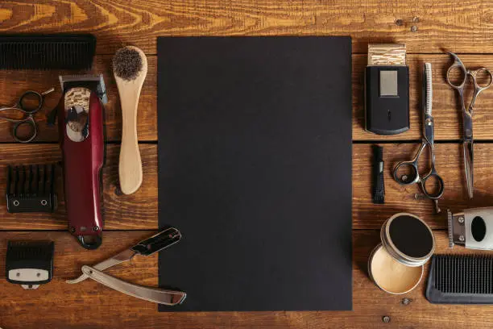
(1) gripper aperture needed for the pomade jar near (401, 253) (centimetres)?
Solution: 5.2
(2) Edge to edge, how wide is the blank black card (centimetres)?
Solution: 20.6
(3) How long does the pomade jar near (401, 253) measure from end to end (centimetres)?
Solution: 8.5
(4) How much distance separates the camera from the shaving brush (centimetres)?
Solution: 71.5
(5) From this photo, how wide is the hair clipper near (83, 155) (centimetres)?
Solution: 4.1
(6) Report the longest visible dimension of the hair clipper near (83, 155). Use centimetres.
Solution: 17.7
